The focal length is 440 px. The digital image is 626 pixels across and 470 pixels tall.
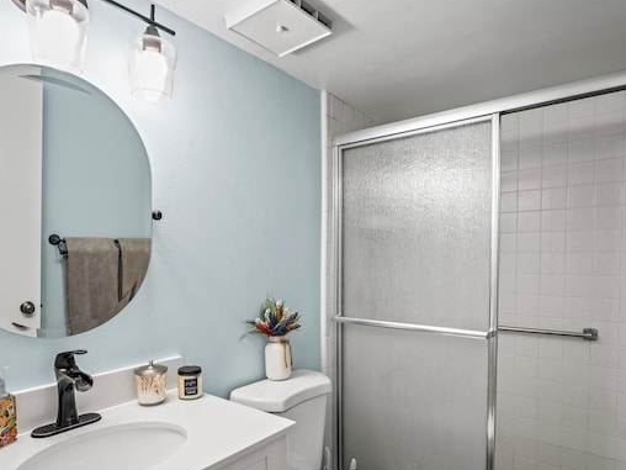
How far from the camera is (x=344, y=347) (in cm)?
215

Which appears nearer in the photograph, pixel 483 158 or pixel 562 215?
pixel 483 158

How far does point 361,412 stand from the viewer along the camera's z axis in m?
2.05

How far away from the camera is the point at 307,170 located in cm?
209

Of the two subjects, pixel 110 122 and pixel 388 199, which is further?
pixel 388 199

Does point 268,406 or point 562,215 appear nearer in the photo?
point 268,406

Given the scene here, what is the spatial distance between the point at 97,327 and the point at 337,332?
3.92 feet

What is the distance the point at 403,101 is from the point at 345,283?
1.02m

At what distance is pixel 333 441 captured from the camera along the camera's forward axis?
83.7 inches

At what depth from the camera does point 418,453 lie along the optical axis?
1.86m

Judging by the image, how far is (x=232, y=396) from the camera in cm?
160

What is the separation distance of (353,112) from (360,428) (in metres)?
1.62

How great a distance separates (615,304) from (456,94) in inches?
50.9

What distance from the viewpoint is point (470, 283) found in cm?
172

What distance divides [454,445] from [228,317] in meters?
1.04

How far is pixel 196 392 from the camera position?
138cm

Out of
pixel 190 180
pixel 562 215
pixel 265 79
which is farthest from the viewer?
pixel 562 215

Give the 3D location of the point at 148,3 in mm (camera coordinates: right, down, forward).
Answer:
(-536, -753, 1433)

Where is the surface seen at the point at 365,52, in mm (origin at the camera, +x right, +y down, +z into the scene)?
(213, -741, 1801)

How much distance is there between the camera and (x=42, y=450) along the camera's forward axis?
3.31 feet

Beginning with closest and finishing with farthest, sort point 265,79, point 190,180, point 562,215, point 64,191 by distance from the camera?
1. point 64,191
2. point 190,180
3. point 265,79
4. point 562,215

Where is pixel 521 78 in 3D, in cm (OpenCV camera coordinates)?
(97, -73, 207)

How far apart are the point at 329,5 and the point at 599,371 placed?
2.10 m
